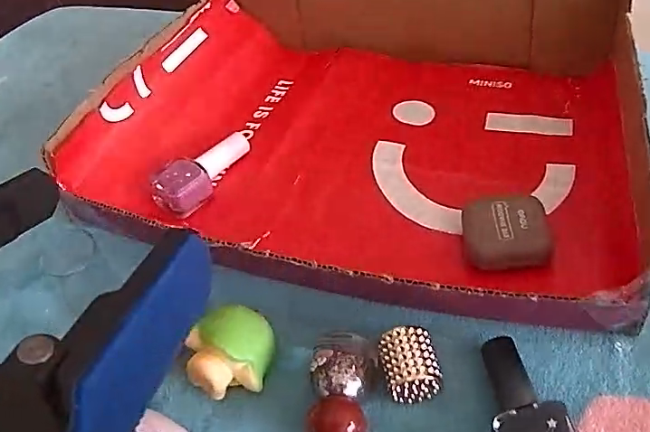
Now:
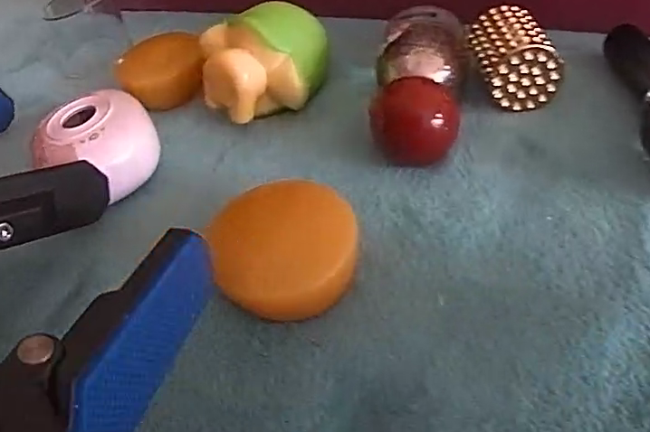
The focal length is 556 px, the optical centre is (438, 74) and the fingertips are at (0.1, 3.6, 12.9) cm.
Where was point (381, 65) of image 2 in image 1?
[314, 377]
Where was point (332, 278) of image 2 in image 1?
out of view
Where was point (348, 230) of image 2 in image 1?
out of view
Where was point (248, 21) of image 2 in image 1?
[217, 340]
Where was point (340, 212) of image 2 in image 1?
out of view
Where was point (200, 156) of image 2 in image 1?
[192, 418]
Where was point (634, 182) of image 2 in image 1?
out of view
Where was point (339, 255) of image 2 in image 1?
out of view
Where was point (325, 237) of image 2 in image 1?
out of view
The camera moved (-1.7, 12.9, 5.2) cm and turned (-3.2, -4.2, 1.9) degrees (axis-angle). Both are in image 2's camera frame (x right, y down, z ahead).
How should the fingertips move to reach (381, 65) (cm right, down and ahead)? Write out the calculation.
Same point in image 1: (314, 377)
Lens distortion: too large to triangulate
Depth ≈ 17.6 cm
Right of the camera = (x - centre x) × depth / focal length = (381 - 438) × 17.6 / 556 = -1.8 cm
Down from the camera = (y - centre y) × depth / focal length = (65 - 74) × 17.6 / 556 = -0.3 cm
From the fingertips = (right, down, depth) - fingertips = (-1.8, -0.3, 17.6) - (0.1, 3.6, 12.9) = (-1.9, -3.9, 4.7) cm
Between the fingers? no
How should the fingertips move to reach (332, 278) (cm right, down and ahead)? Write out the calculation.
Same point in image 1: out of view, so can't triangulate
Depth ≈ 11.3 cm
Right of the camera ≈ -2.3 cm
Down from the camera ≈ 4.4 cm
From the fingertips = (right, down, depth) - fingertips = (-2.3, 4.4, 11.3) - (0.1, 3.6, 12.9) = (-2.4, 0.8, -1.6) cm
Between the fingers? maybe
